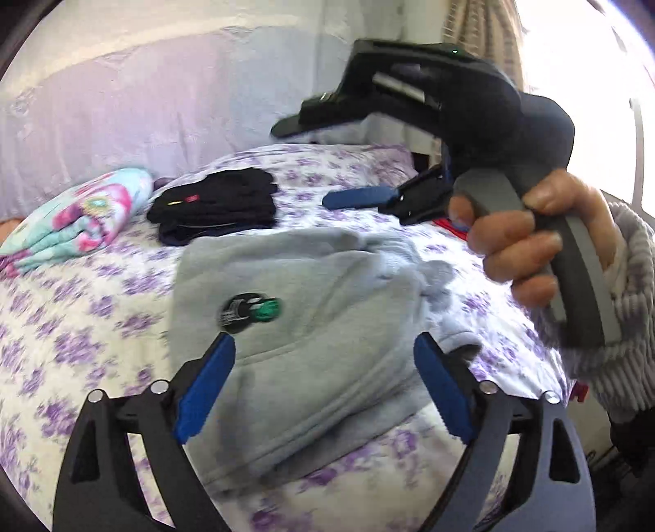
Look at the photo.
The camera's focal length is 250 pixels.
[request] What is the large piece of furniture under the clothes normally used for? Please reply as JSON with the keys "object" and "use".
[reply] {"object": "bed", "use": "sleeping or resting"}
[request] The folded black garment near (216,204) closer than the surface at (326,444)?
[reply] no
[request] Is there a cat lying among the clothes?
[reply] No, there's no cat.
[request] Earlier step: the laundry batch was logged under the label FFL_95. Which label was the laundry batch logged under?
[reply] FFL_95
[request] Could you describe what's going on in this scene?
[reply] A grey garment with a round dark and green patch lies folded on a bed with a purple floral cover, with a folded black garment and a colourful bundled cloth behind it. A hand on the right holds a dark gripper tool with blue-padded jaws, and another pair of blue-padded jaws reaches in from the bottom of the view.
